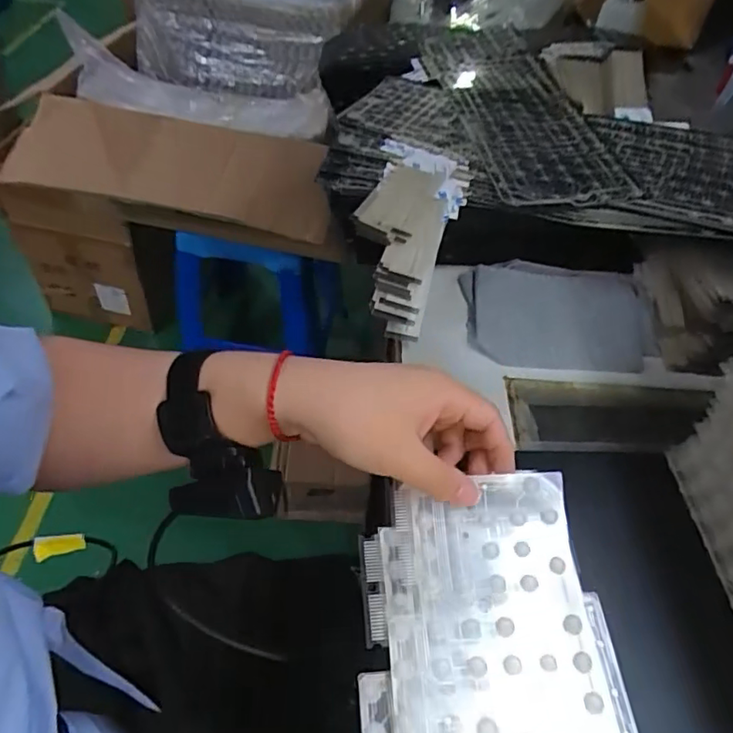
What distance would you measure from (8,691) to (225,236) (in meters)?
0.935

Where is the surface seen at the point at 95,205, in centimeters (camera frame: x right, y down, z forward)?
(-52.7, -31.3, 109.6)

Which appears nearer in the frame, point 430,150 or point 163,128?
point 430,150

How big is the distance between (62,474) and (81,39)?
2.680ft

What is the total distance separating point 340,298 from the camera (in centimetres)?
116.3

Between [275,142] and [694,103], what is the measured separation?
651mm

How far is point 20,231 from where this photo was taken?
1.362 metres

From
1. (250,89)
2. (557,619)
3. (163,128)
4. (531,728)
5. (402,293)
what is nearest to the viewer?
(531,728)

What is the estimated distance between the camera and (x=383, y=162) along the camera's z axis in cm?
48.7

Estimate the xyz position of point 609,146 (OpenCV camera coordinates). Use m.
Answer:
(0.221, -0.201, 0.513)

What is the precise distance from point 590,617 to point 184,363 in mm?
277

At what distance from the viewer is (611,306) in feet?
1.612

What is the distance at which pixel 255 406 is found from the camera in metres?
0.332

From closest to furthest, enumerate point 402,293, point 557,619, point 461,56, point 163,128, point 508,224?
point 557,619 → point 402,293 → point 508,224 → point 461,56 → point 163,128

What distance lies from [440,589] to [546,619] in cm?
6.0

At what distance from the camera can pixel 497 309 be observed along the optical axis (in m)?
0.478

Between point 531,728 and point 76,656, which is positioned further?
point 76,656

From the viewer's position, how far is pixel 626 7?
78.1 cm

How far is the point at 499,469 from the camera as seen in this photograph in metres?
0.356

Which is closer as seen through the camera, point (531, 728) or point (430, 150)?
point (531, 728)

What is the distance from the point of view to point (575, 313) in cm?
48.4

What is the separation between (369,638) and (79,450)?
20.9cm

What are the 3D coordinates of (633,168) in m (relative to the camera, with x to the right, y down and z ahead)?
(0.232, -0.172, 0.490)
